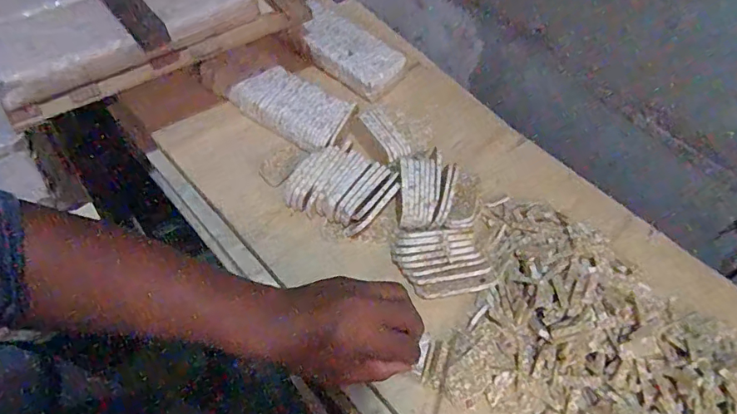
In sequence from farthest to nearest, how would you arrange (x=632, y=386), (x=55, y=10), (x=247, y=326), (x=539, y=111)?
(x=539, y=111), (x=55, y=10), (x=632, y=386), (x=247, y=326)

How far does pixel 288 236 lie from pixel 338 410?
8.96 inches

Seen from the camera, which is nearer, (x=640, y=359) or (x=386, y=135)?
(x=640, y=359)

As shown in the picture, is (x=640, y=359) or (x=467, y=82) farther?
(x=467, y=82)

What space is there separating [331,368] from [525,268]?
250mm

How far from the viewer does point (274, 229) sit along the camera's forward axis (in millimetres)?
556

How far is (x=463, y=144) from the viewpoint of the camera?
2.138 ft

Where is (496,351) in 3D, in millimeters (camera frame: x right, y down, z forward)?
(126, 144, 477)

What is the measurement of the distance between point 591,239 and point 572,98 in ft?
0.91

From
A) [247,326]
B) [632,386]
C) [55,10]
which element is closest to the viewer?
[247,326]

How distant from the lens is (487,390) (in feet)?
1.52

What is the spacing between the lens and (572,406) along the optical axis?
18.11 inches

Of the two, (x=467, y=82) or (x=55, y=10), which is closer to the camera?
(x=55, y=10)

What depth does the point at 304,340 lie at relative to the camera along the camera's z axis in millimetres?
384

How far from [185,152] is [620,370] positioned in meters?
0.55

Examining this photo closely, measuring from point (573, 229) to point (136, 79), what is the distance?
52.1 centimetres

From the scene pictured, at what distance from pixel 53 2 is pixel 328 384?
500 mm

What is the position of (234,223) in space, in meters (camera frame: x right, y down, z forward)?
(-0.160, 0.020, 0.559)

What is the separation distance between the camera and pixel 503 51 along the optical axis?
0.74m

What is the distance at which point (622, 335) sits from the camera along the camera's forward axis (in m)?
0.45

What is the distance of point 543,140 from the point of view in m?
0.78

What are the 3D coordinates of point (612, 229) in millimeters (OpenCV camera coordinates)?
(303, 28, 607)

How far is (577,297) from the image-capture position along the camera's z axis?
0.47m
